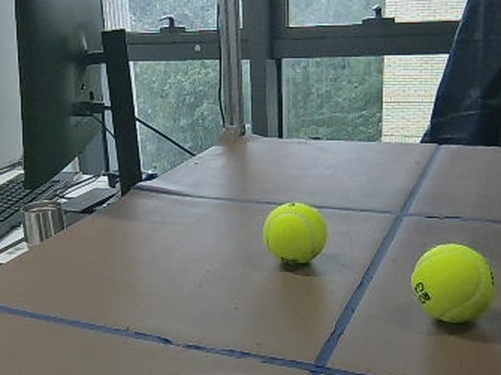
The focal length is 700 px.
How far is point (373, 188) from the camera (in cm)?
101.0
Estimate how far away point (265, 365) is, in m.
0.562
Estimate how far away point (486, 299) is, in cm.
58.5
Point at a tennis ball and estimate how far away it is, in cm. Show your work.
Location: (453, 281)
Endpoints: (412, 283), (492, 283)
Size in the image = 492 - 412 = 80 px
True size ≈ 6.5 cm
Depth = focal length * true size / size in the image = 700 * 6.5 / 80 = 56.9 cm
